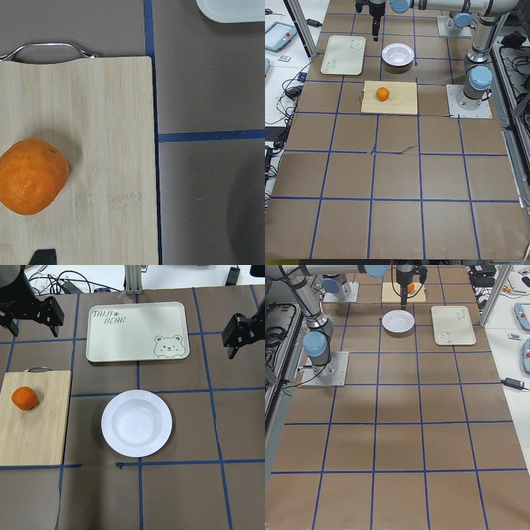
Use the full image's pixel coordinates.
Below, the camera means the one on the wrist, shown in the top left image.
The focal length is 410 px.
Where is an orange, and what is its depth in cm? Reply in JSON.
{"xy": [30, 176], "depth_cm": 41.9}
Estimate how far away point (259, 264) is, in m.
0.48
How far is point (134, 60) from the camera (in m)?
0.46
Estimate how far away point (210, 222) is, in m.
0.48
